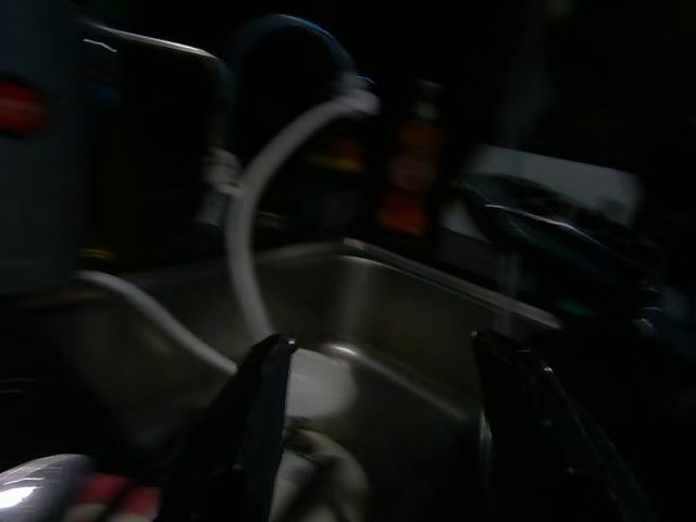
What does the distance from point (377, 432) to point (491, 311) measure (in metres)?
0.23

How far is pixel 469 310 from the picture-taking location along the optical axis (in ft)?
2.11

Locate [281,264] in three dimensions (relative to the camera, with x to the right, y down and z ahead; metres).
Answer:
(-0.097, 0.011, 0.614)

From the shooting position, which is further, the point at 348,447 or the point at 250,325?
the point at 348,447

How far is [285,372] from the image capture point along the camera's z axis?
0.10m

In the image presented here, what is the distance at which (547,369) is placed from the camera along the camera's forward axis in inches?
3.22

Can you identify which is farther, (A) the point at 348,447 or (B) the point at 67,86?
(A) the point at 348,447

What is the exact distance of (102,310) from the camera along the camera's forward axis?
442mm

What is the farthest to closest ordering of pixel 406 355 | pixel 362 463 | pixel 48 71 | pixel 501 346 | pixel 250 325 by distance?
1. pixel 406 355
2. pixel 362 463
3. pixel 250 325
4. pixel 48 71
5. pixel 501 346

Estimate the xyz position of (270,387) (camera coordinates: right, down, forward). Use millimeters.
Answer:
(-16, 26, 86)

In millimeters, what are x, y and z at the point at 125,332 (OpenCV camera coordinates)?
(-238, 80, 460)

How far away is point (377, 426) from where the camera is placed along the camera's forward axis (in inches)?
24.11

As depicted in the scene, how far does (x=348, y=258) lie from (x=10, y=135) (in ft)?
1.51

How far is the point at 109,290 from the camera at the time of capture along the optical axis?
1.475 ft

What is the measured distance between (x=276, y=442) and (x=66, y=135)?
385 mm

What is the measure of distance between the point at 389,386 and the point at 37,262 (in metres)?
0.50

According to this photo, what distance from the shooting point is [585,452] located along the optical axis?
6.6cm

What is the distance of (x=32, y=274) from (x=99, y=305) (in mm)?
71

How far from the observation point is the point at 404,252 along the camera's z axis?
0.74 m

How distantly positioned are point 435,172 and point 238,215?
439 millimetres

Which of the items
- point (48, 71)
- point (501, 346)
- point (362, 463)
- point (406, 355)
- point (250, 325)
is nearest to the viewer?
point (501, 346)

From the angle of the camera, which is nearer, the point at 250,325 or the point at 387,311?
the point at 250,325

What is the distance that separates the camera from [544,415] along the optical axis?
0.07 metres
